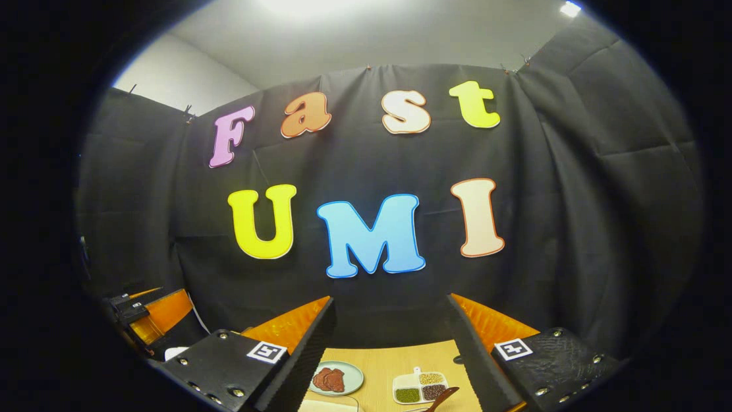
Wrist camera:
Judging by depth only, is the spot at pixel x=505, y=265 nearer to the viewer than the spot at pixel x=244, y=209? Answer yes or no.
yes
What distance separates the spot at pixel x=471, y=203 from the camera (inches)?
26.9
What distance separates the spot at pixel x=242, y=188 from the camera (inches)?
30.8
